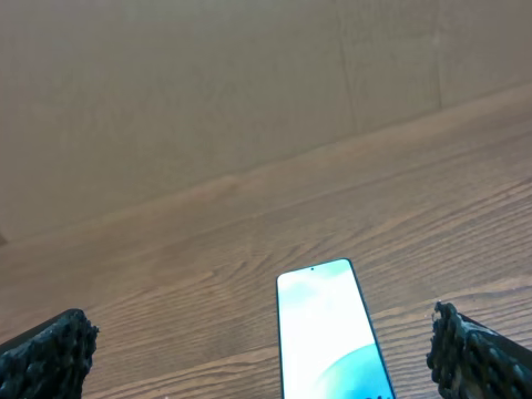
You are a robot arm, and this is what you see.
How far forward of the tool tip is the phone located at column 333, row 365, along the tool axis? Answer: 4.5 inches
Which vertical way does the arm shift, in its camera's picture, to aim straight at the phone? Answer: Down
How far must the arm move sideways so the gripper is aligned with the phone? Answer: 2.0 inches to the right
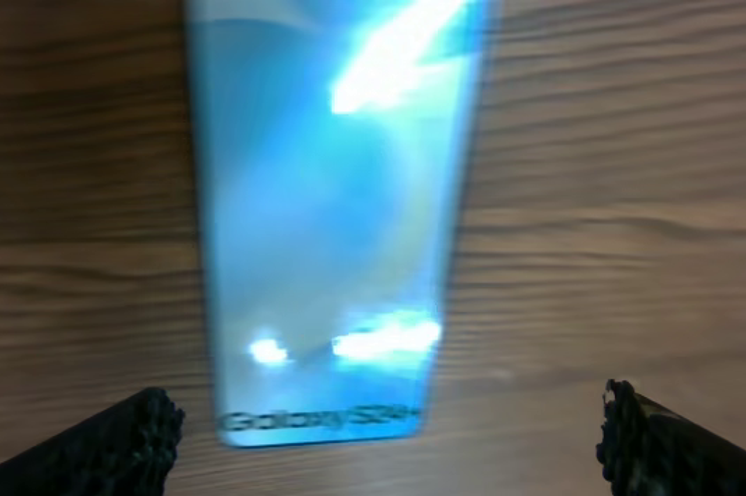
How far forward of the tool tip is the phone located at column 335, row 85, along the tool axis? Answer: 2.2 inches
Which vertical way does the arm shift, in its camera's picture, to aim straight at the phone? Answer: Up
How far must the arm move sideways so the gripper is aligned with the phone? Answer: 0.6 inches to the left
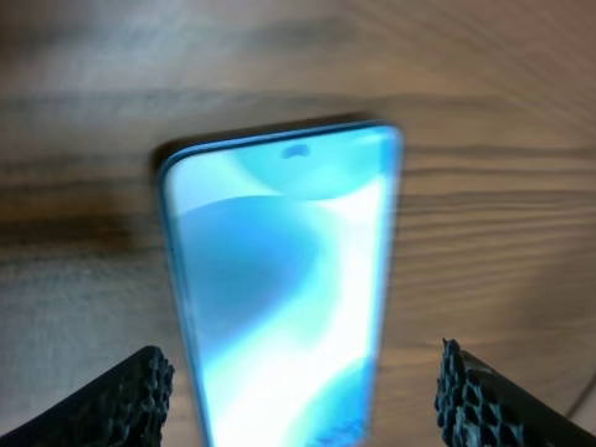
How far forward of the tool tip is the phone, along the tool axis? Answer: 1.4 inches
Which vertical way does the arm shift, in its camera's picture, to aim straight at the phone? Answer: Up
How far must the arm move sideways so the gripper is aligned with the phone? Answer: 0.3 inches to the left
